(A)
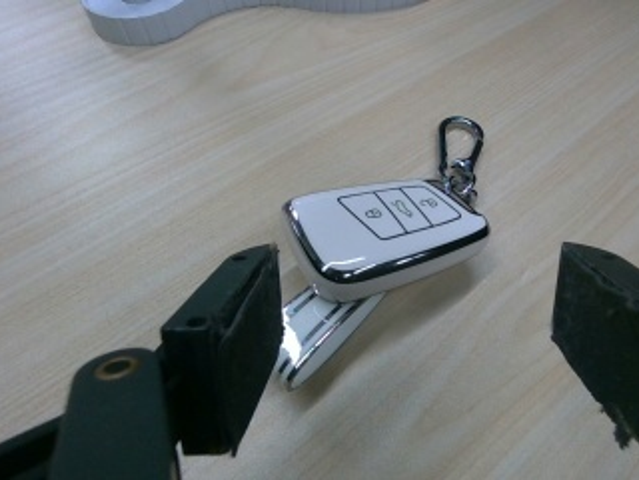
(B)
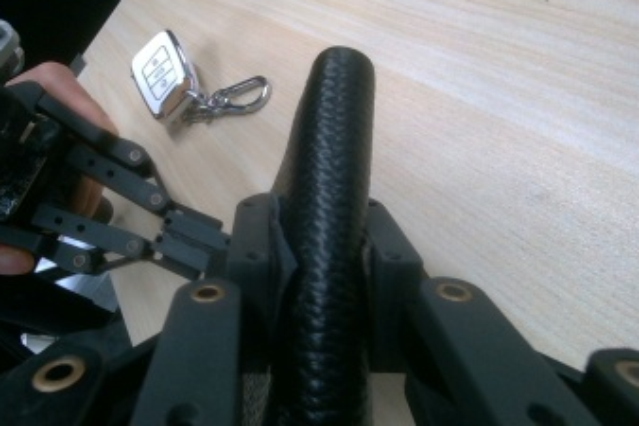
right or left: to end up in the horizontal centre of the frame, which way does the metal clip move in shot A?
Left.
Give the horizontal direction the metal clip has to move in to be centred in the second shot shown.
Right.
